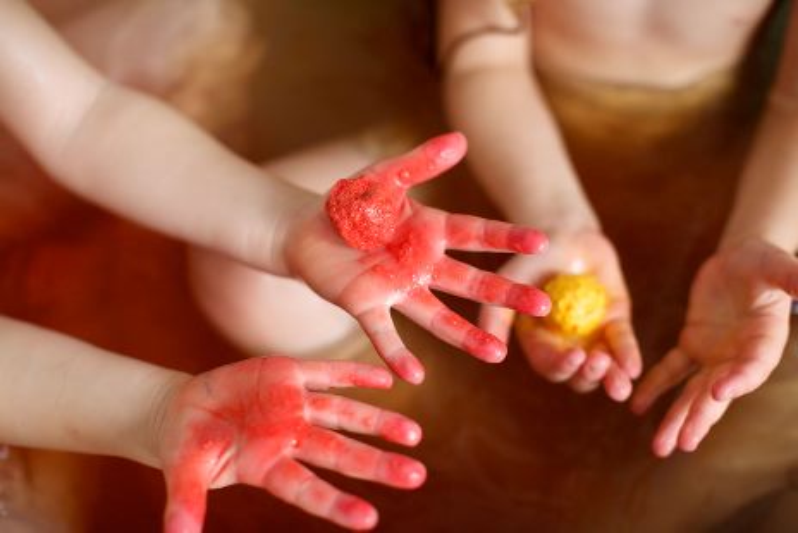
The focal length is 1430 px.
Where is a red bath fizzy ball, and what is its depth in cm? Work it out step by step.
Location: (365, 212)
Endpoints: (332, 188), (394, 231)
Span in pixels = √((394 − 332)² + (231 − 188)²) = 75 px
True span ≈ 3.4 cm
Depth = focal length × true span ÷ span in pixels = 1430 × 3.4 ÷ 75 = 64.8 cm
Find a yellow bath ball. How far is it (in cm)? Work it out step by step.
Location: (575, 303)
Endpoints: (575, 274), (577, 336)
Span in pixels = √((577 − 575)² + (336 − 274)²) = 62 px
True span ≈ 3.0 cm
Depth = focal length × true span ÷ span in pixels = 1430 × 3.0 ÷ 62 = 69.2 cm
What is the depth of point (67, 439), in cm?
67.4
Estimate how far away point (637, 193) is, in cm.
82.2
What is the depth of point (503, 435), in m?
0.761
